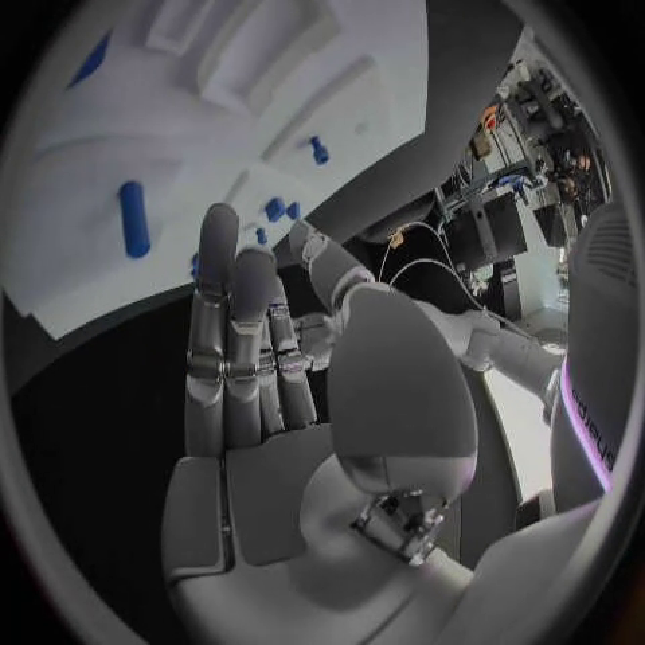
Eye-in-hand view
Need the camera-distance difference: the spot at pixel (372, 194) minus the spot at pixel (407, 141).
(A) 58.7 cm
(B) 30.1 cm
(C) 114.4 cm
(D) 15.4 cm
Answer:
D
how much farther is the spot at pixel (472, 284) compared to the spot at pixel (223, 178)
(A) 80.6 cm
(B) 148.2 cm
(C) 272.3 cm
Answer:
B
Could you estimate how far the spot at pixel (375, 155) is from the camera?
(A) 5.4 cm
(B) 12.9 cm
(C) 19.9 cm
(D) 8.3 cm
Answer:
C
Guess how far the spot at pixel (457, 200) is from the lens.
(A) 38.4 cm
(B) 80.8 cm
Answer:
B
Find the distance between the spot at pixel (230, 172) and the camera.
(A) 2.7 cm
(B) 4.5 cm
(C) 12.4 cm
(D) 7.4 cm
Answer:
C
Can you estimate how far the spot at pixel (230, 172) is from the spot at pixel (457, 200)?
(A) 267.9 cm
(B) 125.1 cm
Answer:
B
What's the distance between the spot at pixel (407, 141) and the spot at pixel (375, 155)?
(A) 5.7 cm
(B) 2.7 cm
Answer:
A
